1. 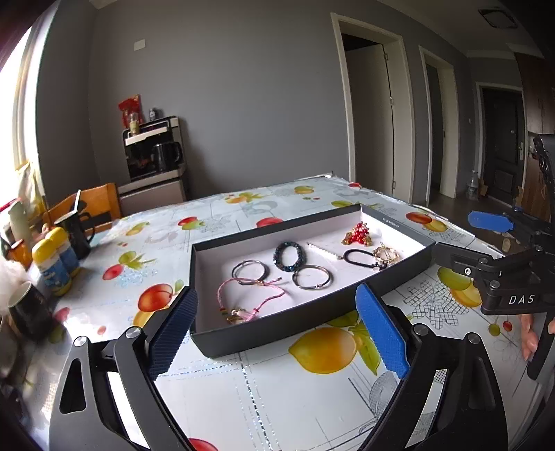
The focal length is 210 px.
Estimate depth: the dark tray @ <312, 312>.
Approximately 0.18 m.
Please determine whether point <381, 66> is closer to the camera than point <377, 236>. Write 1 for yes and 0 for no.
0
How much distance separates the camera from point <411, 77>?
1.49 m.
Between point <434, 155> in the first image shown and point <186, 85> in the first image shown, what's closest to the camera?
Should be point <186, 85> in the first image shown.
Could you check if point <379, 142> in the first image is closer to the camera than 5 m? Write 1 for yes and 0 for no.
1
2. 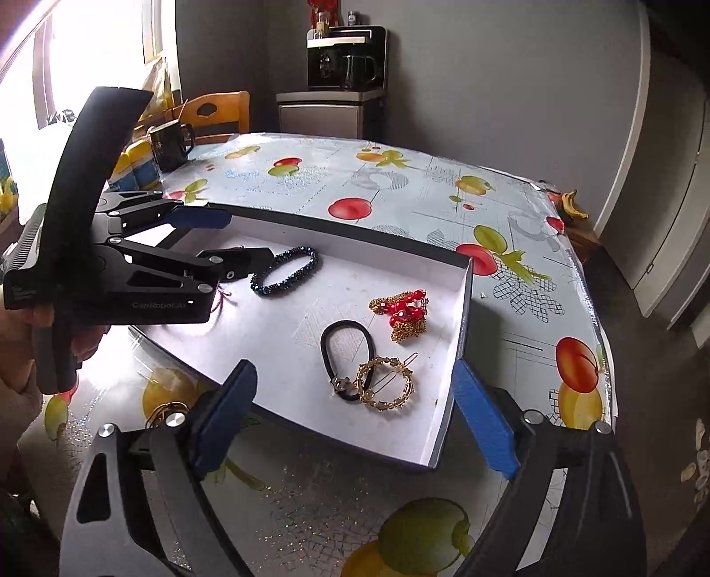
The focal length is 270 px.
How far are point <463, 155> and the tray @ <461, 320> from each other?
Straight line: 1.28 m.
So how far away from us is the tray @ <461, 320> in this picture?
Looks like 0.18 m.
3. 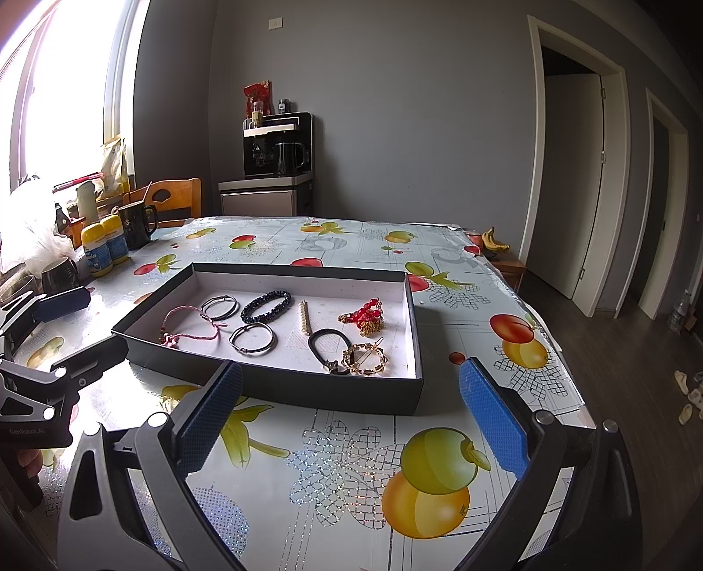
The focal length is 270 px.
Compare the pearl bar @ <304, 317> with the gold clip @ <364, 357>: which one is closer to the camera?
the gold clip
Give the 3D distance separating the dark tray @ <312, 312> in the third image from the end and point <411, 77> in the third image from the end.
The distance is about 2.54 m.
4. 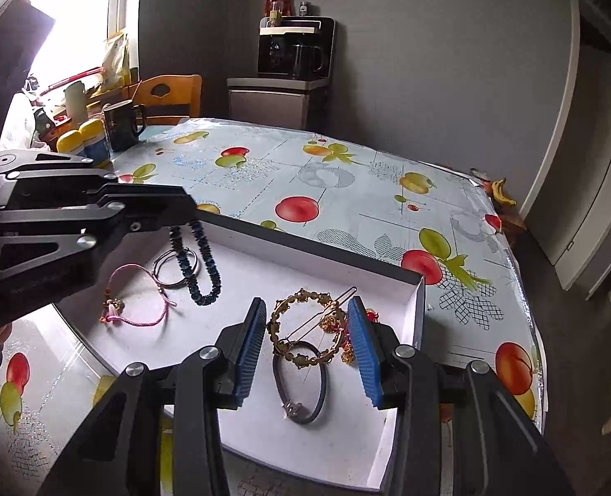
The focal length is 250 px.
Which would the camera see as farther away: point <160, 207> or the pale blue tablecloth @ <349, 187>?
That would be the pale blue tablecloth @ <349, 187>.
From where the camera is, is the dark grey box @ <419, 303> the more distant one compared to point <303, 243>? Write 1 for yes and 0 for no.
0
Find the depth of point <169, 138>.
That's 0.50 m.
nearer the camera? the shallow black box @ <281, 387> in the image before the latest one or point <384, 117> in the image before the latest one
The shallow black box @ <281, 387> in the image before the latest one.
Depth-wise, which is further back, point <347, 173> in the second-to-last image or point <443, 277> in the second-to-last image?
It's point <347, 173> in the second-to-last image.
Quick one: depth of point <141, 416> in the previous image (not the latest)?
About 0.16 m from the camera.
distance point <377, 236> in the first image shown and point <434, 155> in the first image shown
I'd say 3.11 m.
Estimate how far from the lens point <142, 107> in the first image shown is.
About 1.04 m from the camera.
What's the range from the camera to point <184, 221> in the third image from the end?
Point <184, 221> in the third image from the end sits about 0.18 m away.
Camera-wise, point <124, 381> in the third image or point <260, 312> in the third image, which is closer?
Point <124, 381> in the third image sits closer.
